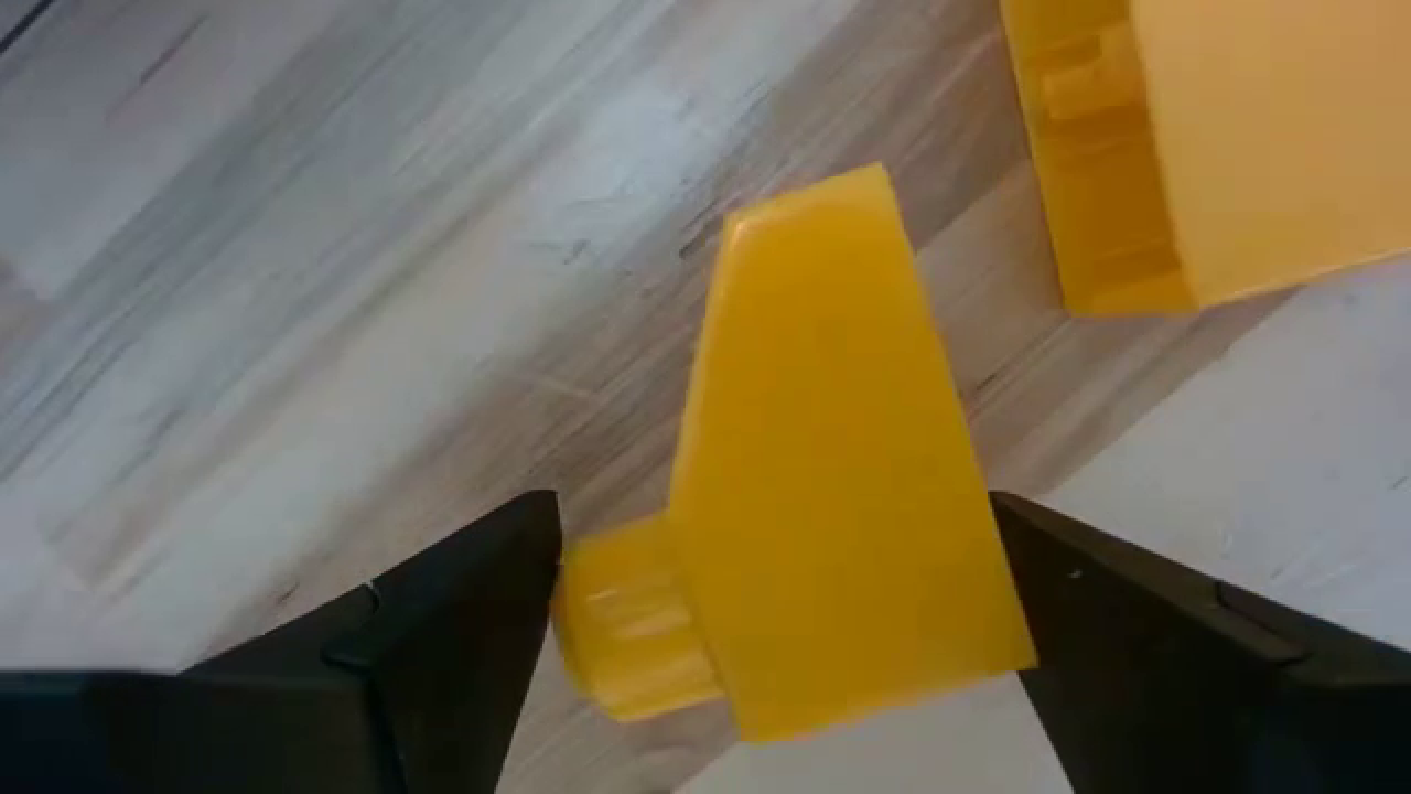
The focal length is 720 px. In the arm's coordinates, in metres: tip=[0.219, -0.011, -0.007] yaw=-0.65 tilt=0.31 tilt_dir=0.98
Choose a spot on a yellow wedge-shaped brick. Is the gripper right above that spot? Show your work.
Yellow wedge-shaped brick: at (827, 466)
Going straight down, the gripper lands at: (775, 528)
Error right in the image ≈ 0.005 m
Error up in the image ≈ 0.013 m
Image right, in the arm's axes = (cos(yaw), sin(yaw)) = (cos(-0.65), sin(-0.65)) = (0.796, -0.605)
Image up, in the arm's axes = (-sin(yaw), cos(yaw)) = (0.605, 0.796)
Move = error right × image right + error up × image up = 0.005 × (0.796, -0.605) + 0.013 × (0.605, 0.796) = (0.012, 0.007) m
Target = tip + move = (0.219, -0.011) + (0.012, 0.007) = (0.231, -0.004) m
Length of the move = √(0.012² + 0.007²) = 0.014 m
Lined up (within 0.02 m)? 0.014 < 0.02, so yes
